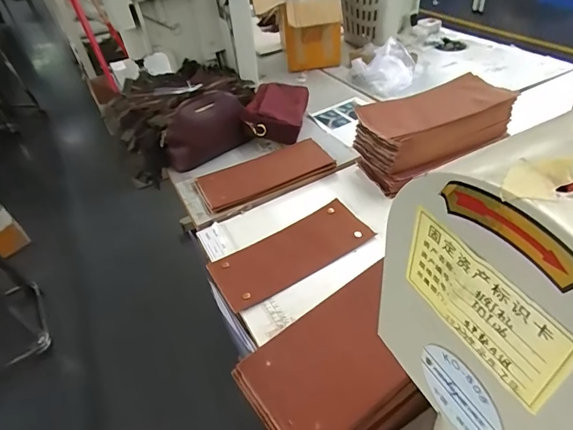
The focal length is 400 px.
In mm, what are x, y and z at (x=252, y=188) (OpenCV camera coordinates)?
(-63, -48, 726)

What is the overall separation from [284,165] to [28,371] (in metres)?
1.226

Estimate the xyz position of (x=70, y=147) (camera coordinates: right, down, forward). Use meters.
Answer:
(-1.225, -0.385, 2.264)

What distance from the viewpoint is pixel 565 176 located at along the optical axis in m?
0.119

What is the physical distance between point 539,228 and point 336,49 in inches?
41.36

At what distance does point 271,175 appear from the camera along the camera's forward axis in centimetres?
74.6

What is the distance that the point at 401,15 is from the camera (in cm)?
114.2

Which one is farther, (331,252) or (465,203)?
(331,252)

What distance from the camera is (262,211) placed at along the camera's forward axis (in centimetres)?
72.5

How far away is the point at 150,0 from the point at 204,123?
28.7cm

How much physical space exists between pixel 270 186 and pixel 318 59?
20.64 inches

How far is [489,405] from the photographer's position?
175mm

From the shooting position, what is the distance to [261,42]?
136.3 cm

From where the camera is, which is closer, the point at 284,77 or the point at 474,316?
the point at 474,316

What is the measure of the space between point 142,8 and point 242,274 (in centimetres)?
63.1

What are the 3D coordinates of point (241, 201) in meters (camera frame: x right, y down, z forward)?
(-0.080, -0.024, 0.713)

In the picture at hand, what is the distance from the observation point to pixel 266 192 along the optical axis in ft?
2.384

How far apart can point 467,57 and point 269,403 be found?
1051mm

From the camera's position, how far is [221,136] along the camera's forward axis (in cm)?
82.1

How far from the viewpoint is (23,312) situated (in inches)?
51.25

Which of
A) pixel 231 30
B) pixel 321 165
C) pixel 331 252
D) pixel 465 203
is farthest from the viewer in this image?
pixel 231 30

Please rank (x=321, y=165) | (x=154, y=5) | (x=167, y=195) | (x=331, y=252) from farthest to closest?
(x=167, y=195)
(x=154, y=5)
(x=321, y=165)
(x=331, y=252)

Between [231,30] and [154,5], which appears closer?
[154,5]
